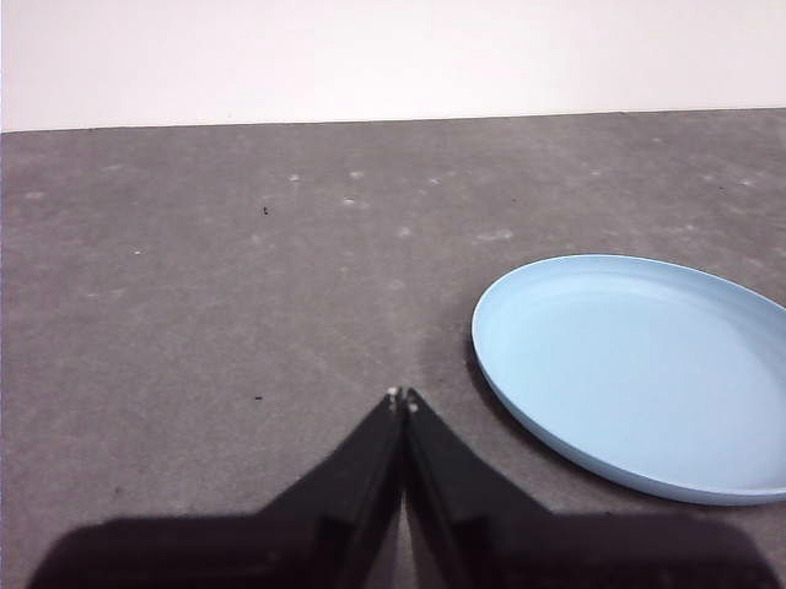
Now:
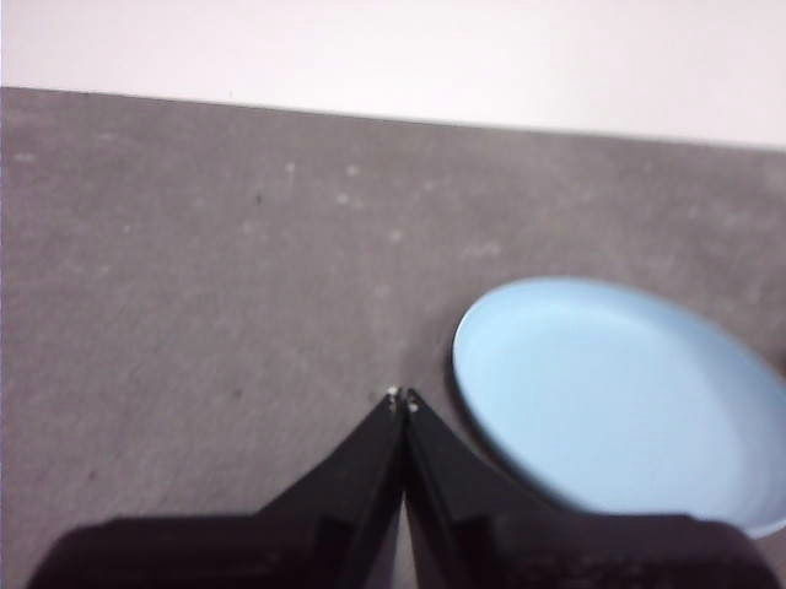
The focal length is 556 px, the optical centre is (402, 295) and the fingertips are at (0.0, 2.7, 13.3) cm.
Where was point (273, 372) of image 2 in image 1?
[292, 374]
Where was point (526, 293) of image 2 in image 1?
[542, 273]
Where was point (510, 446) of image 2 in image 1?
[538, 424]
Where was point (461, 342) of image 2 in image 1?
[478, 327]
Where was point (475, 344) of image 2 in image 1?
[494, 326]
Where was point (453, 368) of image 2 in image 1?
[475, 353]
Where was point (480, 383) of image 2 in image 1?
[502, 363]
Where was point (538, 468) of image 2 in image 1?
[569, 444]
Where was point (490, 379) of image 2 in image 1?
[512, 359]
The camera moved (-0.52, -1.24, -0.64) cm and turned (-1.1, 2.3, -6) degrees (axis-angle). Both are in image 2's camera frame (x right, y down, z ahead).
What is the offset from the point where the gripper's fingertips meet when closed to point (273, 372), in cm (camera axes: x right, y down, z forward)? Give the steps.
In image 1: (292, 374)
Lens distortion: small
Corrected for the turn = (292, 374) rotated by (1.1, -2.3, 6) degrees = (262, 351)
Parallax in y = 351 - 372 = -21 px
Pixels from centre = 351 - 295 = 56 px
Depth = (focal length * move down - pixels from centre * move ahead) / parallax = (556 * (-1.24) - 56 * (-0.64)) / (-21) = (-689.44 - (-35.84)) / (-21) = -653.6 / (-21) = 31.1 cm
Right of the camera = (x - centre x) * depth / focal length = (273 - 402) * 31.1 / 556 = -7.2 cm
Down from the camera = (y - centre y) * depth / focal length = (372 - 295) * 31.1 / 556 = 4.3 cm
Offset = (right, down, depth) - fingertips = (-7.2, 4.3, 31.1) - (0.0, 2.7, 13.3) = (-7.2, 1.6, 17.8) cm
If I closed now, would that point be between the fingertips? no
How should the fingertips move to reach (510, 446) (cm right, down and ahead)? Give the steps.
In image 1: (538, 424)
Lens distortion: small
Corrected for the turn = (538, 424) rotated by (1.1, -2.3, 6) degrees = (501, 424)
Parallax in y = 424 - 446 = -22 px
Pixels from centre = 424 - 295 = 129 px
Depth = (focal length * move down - pixels from centre * move ahead) / parallax = (556 * (-1.24) - 129 * (-0.64)) / (-22) = (-689.44 - (-82.56)) / (-22) = -606.88 / (-22) = 27.6 cm
Right of the camera = (x - centre x) * depth / focal length = (510 - 402) * 27.6 / 556 = 5.4 cm
Down from the camera = (y - centre y) * depth / focal length = (446 - 295) * 27.6 / 556 = 7.5 cm
Offset = (right, down, depth) - fingertips = (5.4, 7.5, 27.6) - (0.0, 2.7, 13.3) = (5.4, 4.8, 14.3) cm
If I closed now, would that point be between the fingertips? no
